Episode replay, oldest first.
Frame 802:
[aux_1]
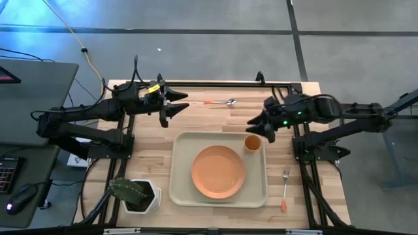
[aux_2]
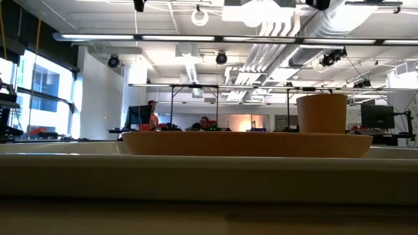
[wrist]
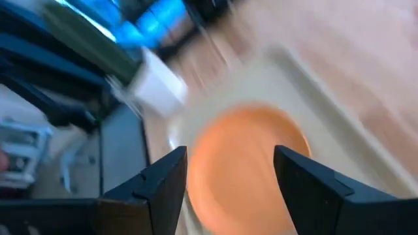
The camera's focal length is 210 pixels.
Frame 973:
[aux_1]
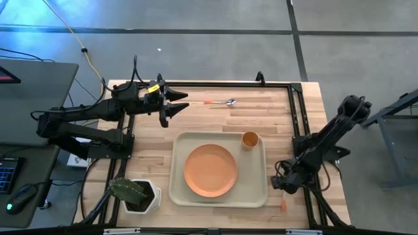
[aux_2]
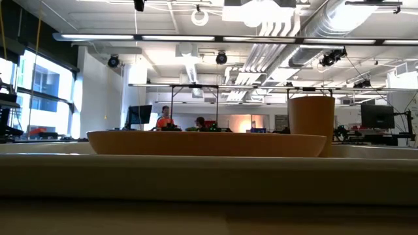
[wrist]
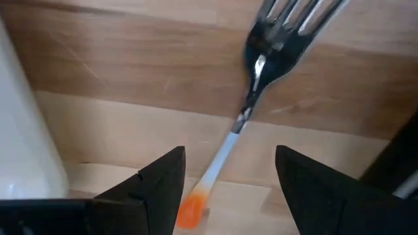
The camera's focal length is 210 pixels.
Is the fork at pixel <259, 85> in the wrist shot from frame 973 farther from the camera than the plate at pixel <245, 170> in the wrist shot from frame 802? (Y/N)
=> N
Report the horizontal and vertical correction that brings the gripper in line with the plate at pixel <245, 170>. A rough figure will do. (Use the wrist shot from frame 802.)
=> Right 2 inches; down 7 inches
